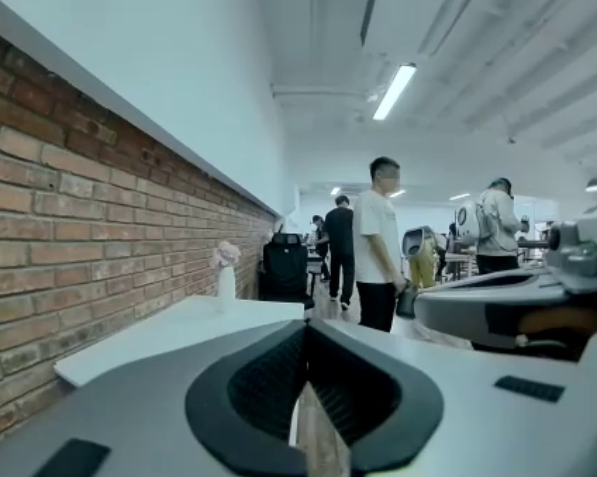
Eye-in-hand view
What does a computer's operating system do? It manages the computer's hardware and lets other programs run on it.
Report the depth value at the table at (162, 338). 23.3 in
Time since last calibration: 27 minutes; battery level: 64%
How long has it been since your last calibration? It has been 27 minutes since my last calibration.
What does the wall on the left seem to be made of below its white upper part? Reddish-brown bricks
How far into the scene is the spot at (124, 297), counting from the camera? 23.5 in
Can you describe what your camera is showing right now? Past my dark gripper fingers I see a bright room with a partly brick wall, a white vase of pale flowers on a white surface, and several people standing around among tables and equipment.
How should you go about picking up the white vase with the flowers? Grip the body of the vase gently and keep it upright so the flowers aren't crushed or spilled.
